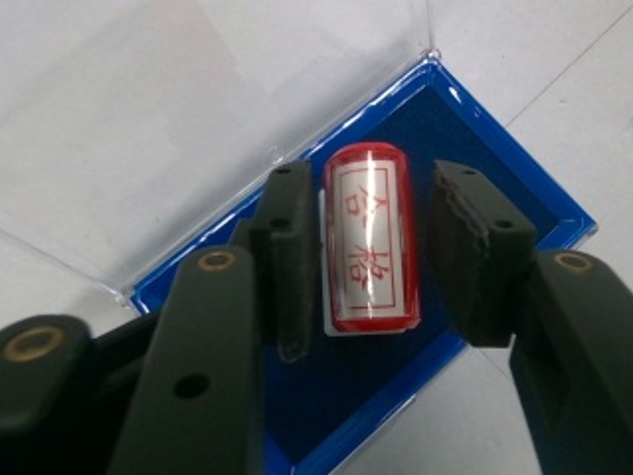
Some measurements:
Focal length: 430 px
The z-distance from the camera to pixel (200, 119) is 17 cm.
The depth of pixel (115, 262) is 16 cm.
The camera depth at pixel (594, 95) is 16 cm.
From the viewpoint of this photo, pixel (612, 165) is 16 cm away.
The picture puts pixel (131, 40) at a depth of 17 cm.
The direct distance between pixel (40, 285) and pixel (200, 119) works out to 8 cm.
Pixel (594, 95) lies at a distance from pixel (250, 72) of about 14 cm.
